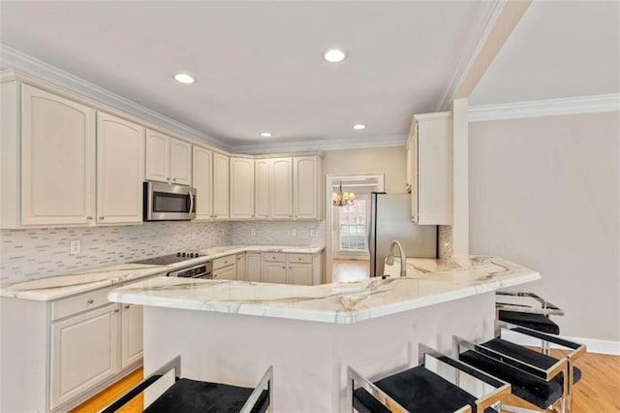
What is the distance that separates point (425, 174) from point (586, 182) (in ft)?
5.53

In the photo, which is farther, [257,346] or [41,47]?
[41,47]

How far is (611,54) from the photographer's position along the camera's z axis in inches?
84.0

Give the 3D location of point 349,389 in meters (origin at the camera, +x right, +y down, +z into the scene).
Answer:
(0.16, 0.73, 1.17)

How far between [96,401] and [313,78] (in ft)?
9.97

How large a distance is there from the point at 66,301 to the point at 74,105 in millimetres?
1472

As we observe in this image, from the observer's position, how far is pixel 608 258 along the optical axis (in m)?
2.91

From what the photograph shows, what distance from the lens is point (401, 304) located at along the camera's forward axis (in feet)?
3.89

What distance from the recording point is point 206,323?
54.6 inches

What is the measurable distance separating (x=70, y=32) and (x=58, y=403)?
2.43 meters

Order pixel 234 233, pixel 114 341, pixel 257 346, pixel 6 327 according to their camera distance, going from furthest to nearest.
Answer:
1. pixel 234 233
2. pixel 114 341
3. pixel 6 327
4. pixel 257 346

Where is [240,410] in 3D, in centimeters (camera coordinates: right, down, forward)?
(-24, 72, 103)

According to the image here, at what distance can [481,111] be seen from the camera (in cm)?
313

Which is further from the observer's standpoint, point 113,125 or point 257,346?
point 113,125

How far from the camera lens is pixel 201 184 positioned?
12.6 feet

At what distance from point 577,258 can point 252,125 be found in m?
3.91

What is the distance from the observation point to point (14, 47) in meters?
2.03

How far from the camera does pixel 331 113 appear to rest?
3383mm

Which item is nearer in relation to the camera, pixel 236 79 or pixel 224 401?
pixel 224 401

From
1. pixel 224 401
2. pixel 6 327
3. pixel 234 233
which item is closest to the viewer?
pixel 224 401

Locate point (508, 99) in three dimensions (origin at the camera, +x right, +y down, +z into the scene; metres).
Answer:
(1.97, -1.07, 2.92)

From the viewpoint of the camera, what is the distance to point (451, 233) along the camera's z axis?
2.71 m

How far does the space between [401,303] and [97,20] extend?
2.28m
